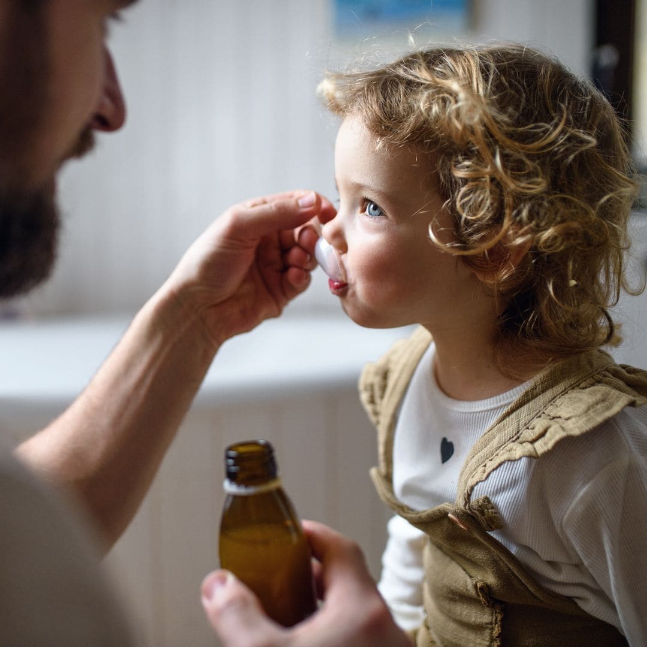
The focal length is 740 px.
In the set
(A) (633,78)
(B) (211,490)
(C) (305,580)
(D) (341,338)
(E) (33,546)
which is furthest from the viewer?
(D) (341,338)

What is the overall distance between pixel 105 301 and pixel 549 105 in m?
2.22

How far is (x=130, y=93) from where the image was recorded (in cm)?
247

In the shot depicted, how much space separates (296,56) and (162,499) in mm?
1549

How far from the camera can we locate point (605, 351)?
2.22ft

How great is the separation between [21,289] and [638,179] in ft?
1.84

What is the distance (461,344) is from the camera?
2.13 ft

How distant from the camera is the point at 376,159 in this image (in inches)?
23.6

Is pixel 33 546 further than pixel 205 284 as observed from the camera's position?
No

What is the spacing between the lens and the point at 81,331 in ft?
7.80

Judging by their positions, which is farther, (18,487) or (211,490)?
(211,490)

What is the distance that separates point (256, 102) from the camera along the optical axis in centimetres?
233

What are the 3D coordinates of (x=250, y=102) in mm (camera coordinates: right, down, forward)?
(-229, -695, 2340)

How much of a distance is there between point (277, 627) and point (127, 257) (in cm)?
224

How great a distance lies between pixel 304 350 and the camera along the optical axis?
206cm

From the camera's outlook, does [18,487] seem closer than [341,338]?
Yes

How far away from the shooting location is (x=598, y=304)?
0.61 metres

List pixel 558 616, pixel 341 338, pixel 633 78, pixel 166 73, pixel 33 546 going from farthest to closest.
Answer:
pixel 166 73
pixel 341 338
pixel 633 78
pixel 558 616
pixel 33 546

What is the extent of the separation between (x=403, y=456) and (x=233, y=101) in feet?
6.17

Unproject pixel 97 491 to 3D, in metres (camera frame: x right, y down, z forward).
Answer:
(-0.20, 0.15, 0.65)

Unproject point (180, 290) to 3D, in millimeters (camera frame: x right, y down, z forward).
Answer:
(-147, -34, 765)

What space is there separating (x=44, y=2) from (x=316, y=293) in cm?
182

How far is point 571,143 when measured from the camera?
1.87 ft
